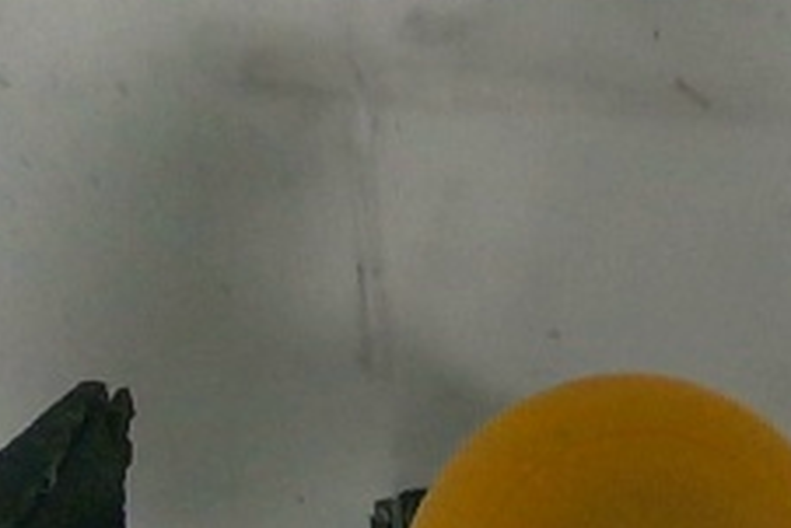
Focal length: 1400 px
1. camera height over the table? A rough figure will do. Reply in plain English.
The camera is at 19 centimetres.
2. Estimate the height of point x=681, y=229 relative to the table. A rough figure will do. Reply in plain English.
Its height is 0 centimetres.
